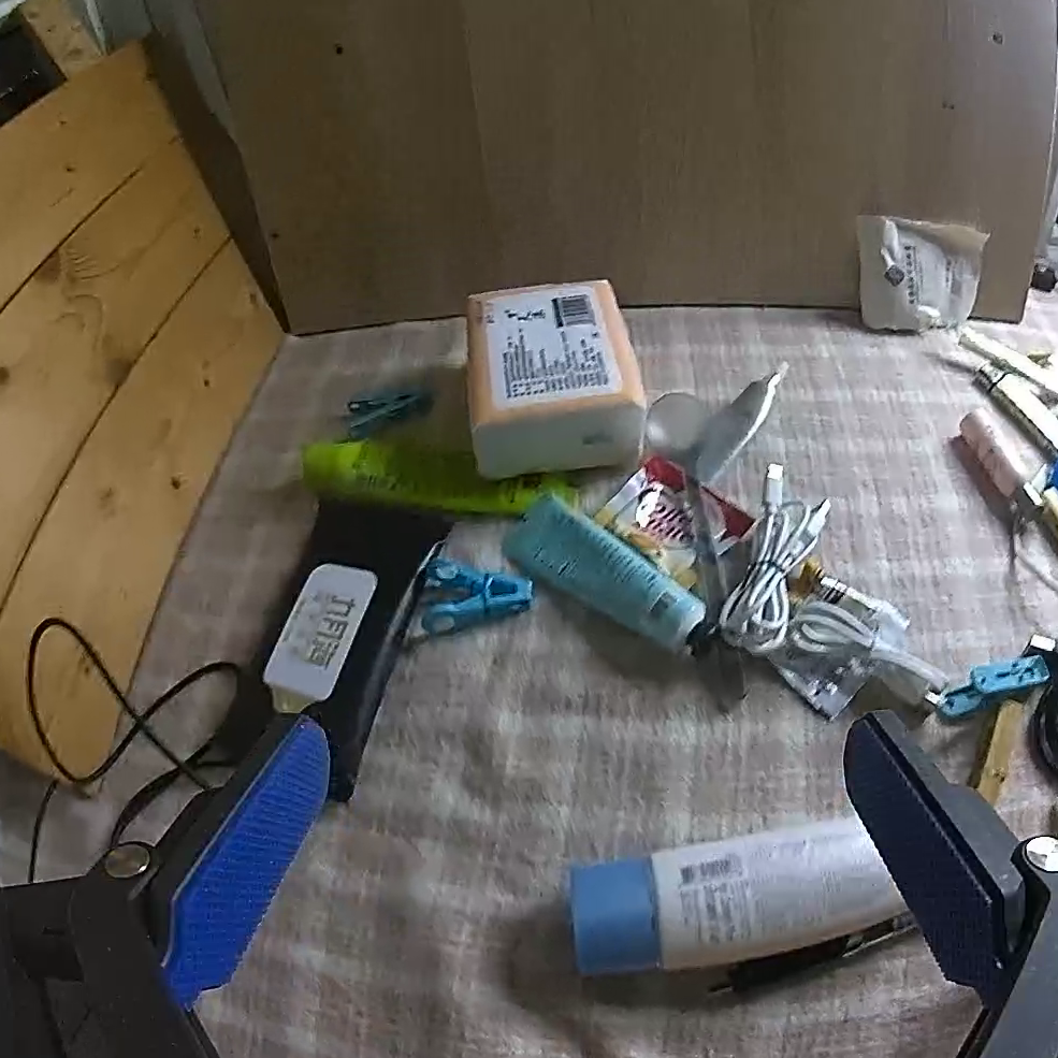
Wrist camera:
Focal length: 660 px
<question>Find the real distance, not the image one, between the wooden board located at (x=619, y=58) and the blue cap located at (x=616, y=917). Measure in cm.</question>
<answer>42.1</answer>
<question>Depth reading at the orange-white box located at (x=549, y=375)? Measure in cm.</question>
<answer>31.6</answer>
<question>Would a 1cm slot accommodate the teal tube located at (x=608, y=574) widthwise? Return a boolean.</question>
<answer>False</answer>
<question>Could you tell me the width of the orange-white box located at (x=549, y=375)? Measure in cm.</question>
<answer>8.5</answer>
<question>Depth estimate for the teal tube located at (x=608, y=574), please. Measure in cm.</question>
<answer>28.8</answer>
